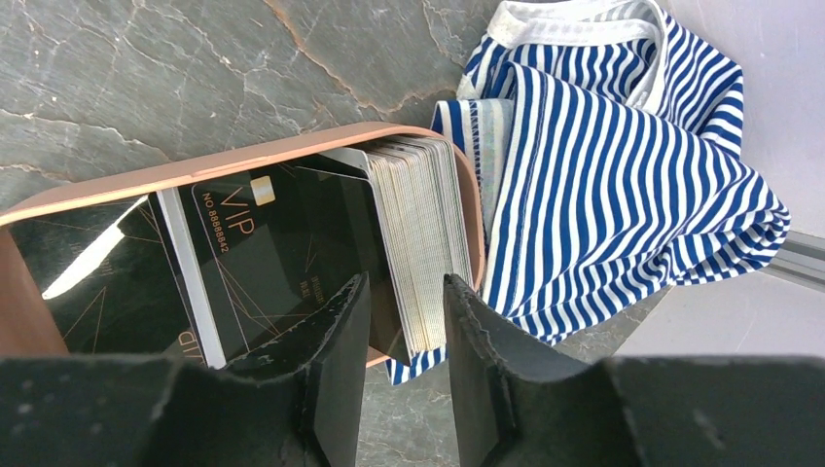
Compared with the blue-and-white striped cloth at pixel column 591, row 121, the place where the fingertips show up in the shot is lower.
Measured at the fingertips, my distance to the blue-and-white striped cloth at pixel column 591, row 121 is 13.4 cm.
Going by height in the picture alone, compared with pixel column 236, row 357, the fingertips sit higher.
